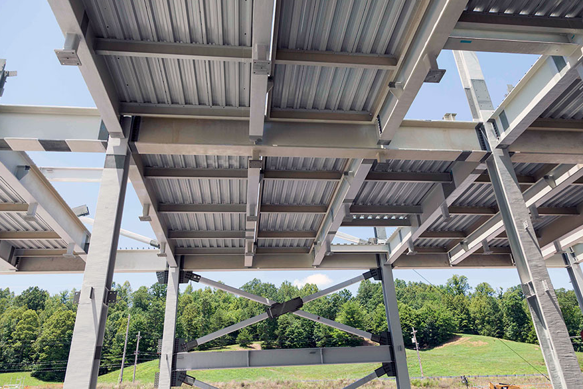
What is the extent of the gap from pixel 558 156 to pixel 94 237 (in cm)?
1080

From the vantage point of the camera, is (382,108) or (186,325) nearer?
(382,108)

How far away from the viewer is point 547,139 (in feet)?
30.2

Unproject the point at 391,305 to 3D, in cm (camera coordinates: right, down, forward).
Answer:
(436, 486, 1614)

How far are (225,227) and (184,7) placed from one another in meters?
9.38

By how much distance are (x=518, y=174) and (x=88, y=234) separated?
598 inches

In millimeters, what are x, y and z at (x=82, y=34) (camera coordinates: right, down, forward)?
(-3223, -2455, 5757)

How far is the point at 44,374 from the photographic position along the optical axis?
156ft

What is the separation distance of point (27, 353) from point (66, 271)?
46.1 meters

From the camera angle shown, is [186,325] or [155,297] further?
[155,297]

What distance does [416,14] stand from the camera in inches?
246

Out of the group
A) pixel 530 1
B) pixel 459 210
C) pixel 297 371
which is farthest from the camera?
pixel 297 371

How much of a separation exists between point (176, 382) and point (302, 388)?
29571mm

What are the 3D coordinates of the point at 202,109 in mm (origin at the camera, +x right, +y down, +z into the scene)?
(-1986, -1894, 8349)

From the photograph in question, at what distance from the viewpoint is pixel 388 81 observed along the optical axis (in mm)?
7613

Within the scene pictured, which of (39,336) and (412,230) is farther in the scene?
(39,336)

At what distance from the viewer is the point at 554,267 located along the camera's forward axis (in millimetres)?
17961

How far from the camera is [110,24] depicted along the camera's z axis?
6.33 metres

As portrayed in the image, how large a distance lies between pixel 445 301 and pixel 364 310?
14.6 metres

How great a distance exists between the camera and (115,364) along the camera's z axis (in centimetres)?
4916

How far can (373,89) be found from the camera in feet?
26.4

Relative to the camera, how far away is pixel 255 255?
54.3ft

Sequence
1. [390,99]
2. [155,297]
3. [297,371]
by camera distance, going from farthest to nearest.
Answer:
[155,297] > [297,371] > [390,99]
